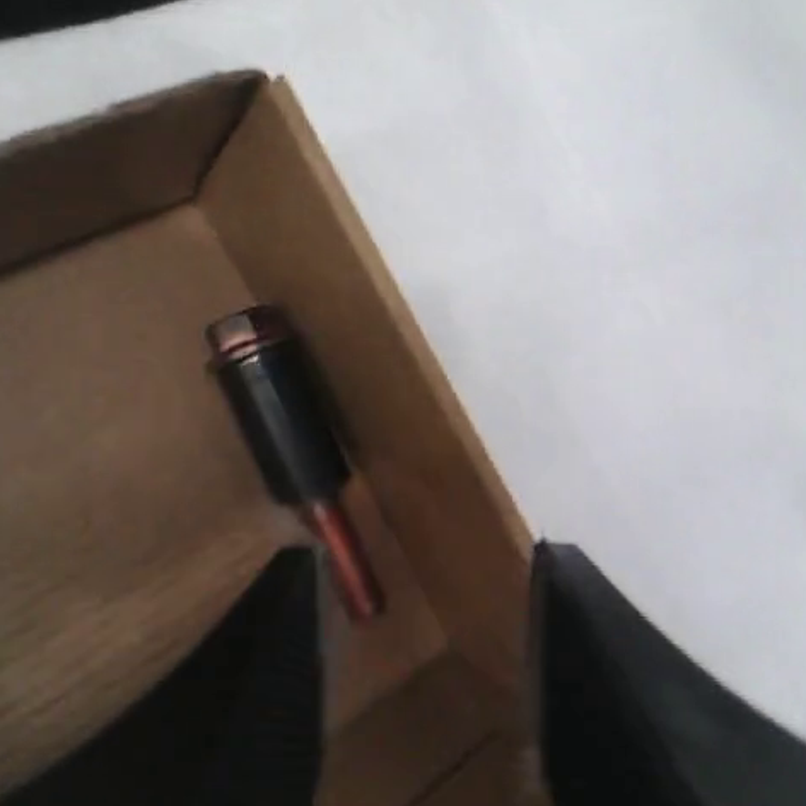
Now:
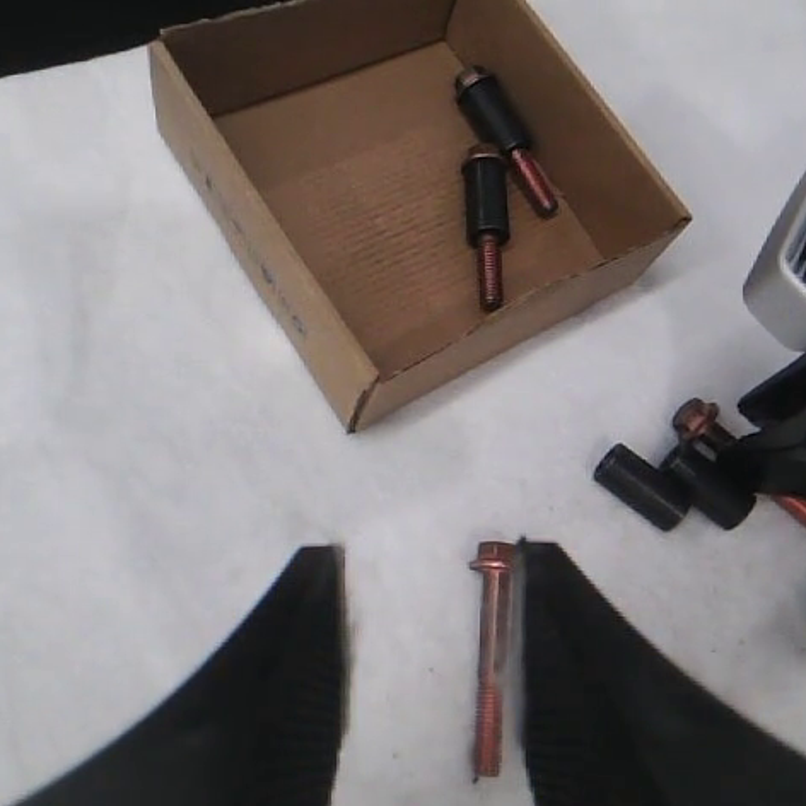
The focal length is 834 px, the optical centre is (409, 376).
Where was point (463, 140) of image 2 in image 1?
[221, 447]
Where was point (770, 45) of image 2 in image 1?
[742, 219]
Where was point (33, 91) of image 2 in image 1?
out of view
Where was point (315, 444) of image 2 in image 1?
out of view
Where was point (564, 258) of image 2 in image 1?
[391, 694]
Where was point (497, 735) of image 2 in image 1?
out of view
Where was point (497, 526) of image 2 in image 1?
out of view
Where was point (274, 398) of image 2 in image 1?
out of view
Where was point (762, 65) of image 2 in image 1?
[727, 258]
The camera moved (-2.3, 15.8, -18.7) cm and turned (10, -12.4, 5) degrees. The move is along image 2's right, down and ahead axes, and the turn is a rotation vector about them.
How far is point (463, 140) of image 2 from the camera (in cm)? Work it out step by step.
In image 1: (221, 447)
Lens distortion: small
With the camera's turn undone = (221, 447) rotated by (-10, 12.4, -5) degrees = (415, 603)
Disparity in y = 603 - 140 = 463 px
Pixels from centre = 603 - 376 = 227 px
Depth = (focal length × move down - pixels from centre × move ahead) / disparity = (834 × 15.8 - 227 × (-18.7)) / 463 = (13177.2 - (-4244.9)) / 463 = 17422.1 / 463 = 37.6 cm
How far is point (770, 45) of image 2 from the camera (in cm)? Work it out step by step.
In image 1: (742, 219)
Lens distortion: small
With the camera's turn undone = (742, 219) rotated by (-10, 12.4, -5) degrees = (954, 318)
Disparity in y = 318 - 45 = 273 px
Pixels from centre = 318 - 376 = -58 px
Depth = (focal length × move down - pixels from centre × move ahead) / disparity = (834 × 15.8 - (-58) × (-18.7)) / 273 = (13177.2 - 1084.6) / 273 = 12092.6 / 273 = 44.3 cm
